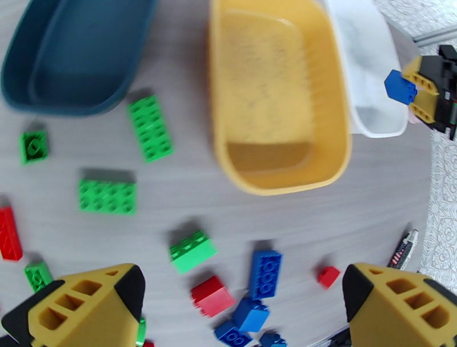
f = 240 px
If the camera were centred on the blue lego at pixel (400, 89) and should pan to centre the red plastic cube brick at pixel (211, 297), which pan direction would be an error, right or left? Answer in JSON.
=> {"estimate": "right"}
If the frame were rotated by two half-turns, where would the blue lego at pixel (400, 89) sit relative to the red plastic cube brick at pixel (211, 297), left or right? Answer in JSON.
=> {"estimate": "right"}
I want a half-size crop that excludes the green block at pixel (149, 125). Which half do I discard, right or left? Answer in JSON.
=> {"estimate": "left"}
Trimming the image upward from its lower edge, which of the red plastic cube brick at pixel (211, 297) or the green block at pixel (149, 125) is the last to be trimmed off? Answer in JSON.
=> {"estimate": "the green block"}
